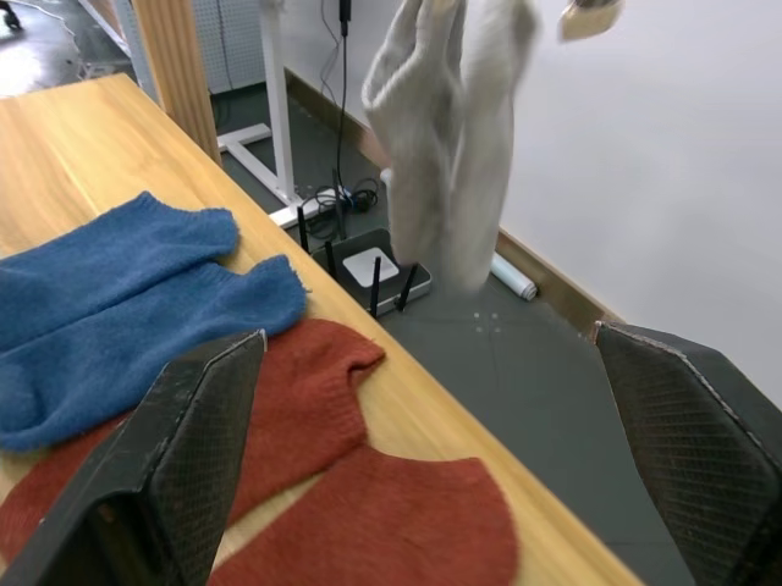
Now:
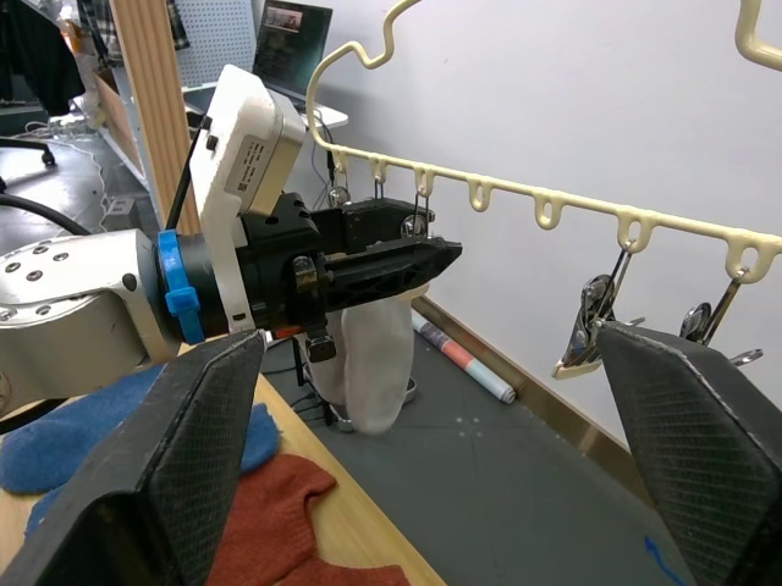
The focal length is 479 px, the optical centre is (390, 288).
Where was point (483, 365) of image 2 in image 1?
[503, 260]
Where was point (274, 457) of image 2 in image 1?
[301, 322]
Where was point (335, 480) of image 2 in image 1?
[383, 351]
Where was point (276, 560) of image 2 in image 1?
[313, 448]
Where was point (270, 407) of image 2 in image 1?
[293, 261]
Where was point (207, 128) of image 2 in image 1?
out of view
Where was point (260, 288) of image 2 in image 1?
moved
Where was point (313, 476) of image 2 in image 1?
[355, 346]
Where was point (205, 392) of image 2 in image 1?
on the gripper
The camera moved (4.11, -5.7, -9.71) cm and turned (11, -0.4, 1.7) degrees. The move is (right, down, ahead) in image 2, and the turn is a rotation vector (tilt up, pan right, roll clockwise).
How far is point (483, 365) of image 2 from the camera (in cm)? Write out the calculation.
Match in image 1: (503, 260)
Lens distortion: small
With the camera's turn undone = (503, 260) rotated by (-11, 0.4, -1.7) degrees = (508, 349)
Shift in x = 508 − 483 = 25 px
Pixels from centre = 508 − 390 = 118 px
Depth = (focal length × move right − pixels from centre × move ahead) / shift = (479 × 4.11 − 118 × (-9.71)) / 25 = (1968.69 − (-1145.78)) / 25 = 3114.47 / 25 = 124.6 cm
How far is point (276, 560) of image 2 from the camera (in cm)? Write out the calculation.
Match in image 1: (313, 448)
Lens distortion: small
With the camera's turn undone = (313, 448) rotated by (-11, 0.4, -1.7) degrees = (316, 561)
Shift in x = 316 − 276 = 40 px
Pixels from centre = 316 − 390 = -74 px
Depth = (focal length × move right − pixels from centre × move ahead) / shift = (479 × 4.11 − (-74) × (-9.71)) / 40 = (1968.69 − 718.54) / 40 = 1250.15 / 40 = 31.3 cm
